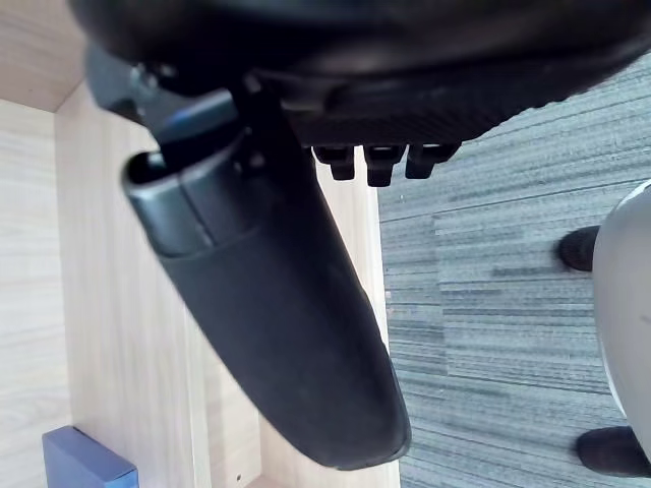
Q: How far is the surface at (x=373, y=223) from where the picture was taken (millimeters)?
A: About 670 millimeters.
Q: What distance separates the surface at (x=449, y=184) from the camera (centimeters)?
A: About 59.8 centimeters.
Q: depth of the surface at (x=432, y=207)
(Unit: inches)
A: About 24.2 inches.
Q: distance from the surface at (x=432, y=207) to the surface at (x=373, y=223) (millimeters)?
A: About 126 millimeters.
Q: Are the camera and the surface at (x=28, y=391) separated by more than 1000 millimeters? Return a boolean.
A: False
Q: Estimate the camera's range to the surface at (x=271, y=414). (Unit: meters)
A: About 0.061 meters.
